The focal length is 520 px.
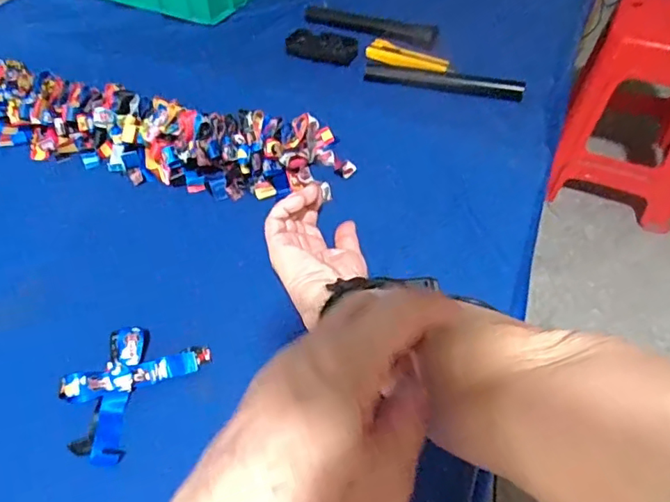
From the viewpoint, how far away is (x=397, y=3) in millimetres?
900

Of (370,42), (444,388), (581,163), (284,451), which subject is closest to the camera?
(284,451)

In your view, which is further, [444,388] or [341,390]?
[444,388]

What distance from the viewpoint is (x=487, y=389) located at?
248mm

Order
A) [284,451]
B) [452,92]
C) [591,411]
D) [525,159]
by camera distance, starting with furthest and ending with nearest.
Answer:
[452,92] → [525,159] → [591,411] → [284,451]

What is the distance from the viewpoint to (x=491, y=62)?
741mm

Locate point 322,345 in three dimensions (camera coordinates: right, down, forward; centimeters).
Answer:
(-0.5, 3.8, 20.8)

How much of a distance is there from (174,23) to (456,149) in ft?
1.882

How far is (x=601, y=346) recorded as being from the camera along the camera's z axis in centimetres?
23.9

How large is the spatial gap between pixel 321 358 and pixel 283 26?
80.8 centimetres

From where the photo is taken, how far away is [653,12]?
3.952ft

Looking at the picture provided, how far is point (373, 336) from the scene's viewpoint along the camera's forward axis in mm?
214

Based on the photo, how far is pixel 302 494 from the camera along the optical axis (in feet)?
0.585

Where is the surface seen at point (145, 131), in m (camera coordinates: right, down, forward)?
(-0.232, -0.146, 0.622)

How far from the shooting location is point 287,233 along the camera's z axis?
499 mm

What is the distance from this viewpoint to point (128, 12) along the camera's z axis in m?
0.912

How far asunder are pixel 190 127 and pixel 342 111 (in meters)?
0.210

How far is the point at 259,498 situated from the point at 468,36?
754 millimetres

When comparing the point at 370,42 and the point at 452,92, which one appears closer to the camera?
the point at 452,92

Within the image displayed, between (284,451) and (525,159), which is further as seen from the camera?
(525,159)

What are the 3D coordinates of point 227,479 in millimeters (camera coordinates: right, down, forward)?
(-39, 82, 184)

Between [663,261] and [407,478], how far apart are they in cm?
146.0

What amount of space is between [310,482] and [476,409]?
103mm
